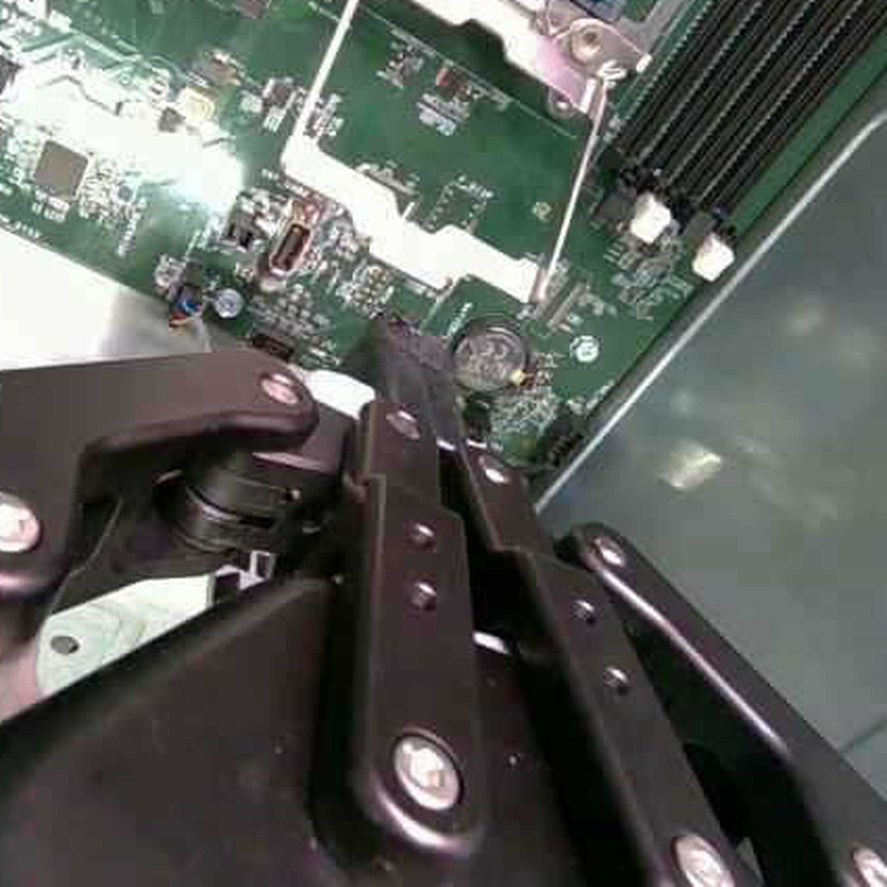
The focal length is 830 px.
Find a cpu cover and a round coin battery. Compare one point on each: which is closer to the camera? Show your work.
Cpu cover: at (587, 21), depth ~ 18.2 cm
Round coin battery: at (487, 353), depth ~ 22.8 cm
Comparison: 18.2 < 22.8
Closer: cpu cover
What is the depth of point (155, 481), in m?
0.103
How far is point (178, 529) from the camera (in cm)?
11.3
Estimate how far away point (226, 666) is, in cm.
7.4
